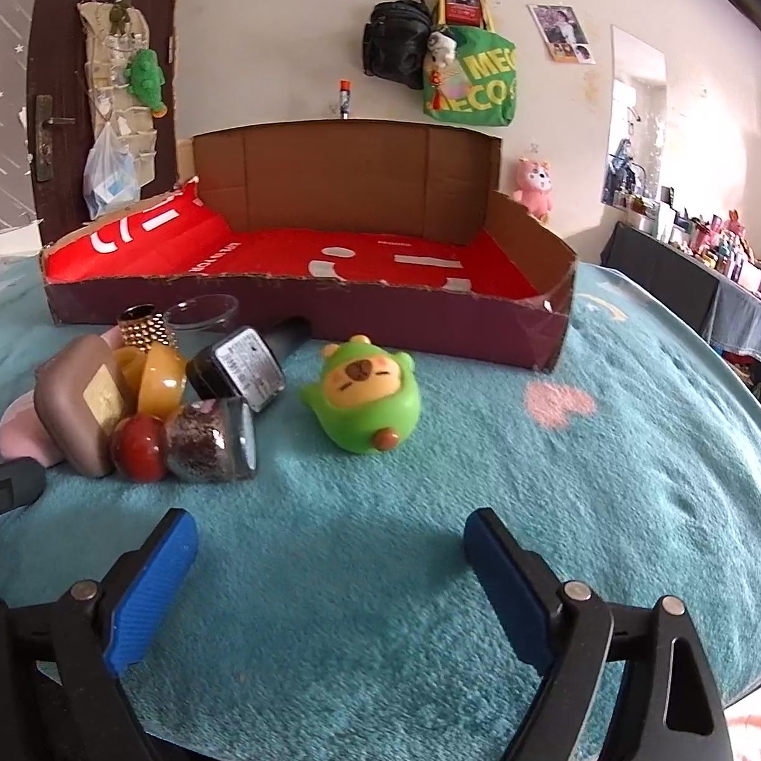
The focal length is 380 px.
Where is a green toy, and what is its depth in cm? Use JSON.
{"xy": [364, 400], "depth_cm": 13.3}
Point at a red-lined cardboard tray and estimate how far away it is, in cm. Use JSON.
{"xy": [385, 232], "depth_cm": 40.2}
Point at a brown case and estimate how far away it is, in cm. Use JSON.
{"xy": [81, 391], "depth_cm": 11.8}
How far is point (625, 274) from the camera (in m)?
1.08
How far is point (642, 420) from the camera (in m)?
0.16
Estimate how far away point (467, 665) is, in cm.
8.3
